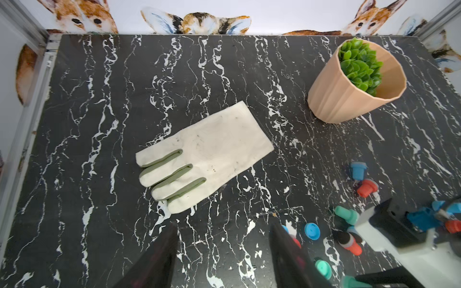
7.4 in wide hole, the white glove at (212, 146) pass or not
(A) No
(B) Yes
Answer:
B
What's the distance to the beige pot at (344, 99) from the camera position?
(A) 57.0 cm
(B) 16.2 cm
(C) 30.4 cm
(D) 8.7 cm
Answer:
C
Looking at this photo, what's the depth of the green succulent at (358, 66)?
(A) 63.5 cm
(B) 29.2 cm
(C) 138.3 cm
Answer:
B
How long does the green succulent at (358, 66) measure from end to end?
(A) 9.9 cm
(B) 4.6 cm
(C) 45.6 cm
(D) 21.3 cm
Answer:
A
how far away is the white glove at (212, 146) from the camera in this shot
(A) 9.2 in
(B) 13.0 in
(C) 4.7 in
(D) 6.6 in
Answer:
B
